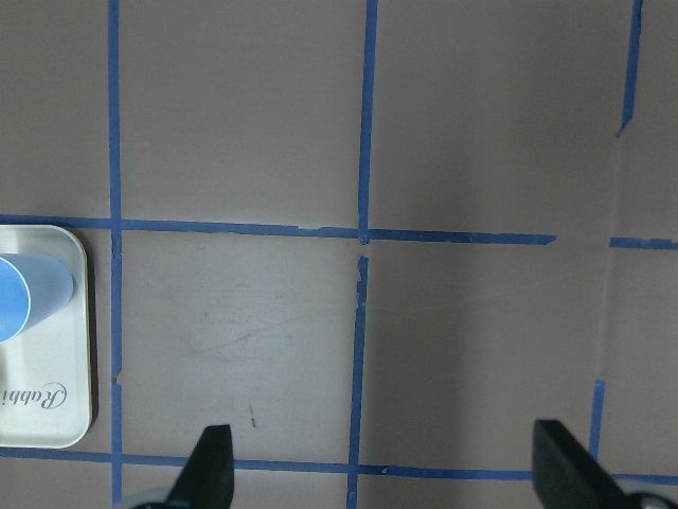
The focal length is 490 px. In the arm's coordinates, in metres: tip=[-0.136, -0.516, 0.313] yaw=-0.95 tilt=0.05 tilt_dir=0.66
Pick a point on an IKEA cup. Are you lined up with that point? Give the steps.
IKEA cup: pixel (36, 283)
Where the gripper would land: (358, 296)
Offset right in the picture ≈ -0.271 m
Offset up in the picture ≈ 0.027 m
Picture right, in the arm's axes = (cos(yaw), sin(yaw)) = (cos(-0.95), sin(-0.95)) = (0.582, -0.813)
Picture up, in the arm's axes = (-sin(yaw), cos(yaw)) = (0.813, 0.582)
Move = offset right × picture right + offset up × picture up = -0.271 × (0.582, -0.813) + 0.027 × (0.813, 0.582) = (-0.136, 0.236) m
Target = tip + move = (-0.136, -0.516) + (-0.136, 0.236) = (-0.272, -0.280) m
Distance to move = √((-0.136)² + 0.236²) = 0.272 m
Lined up (within 0.02 m)? 0.272 ≥ 0.02, so no
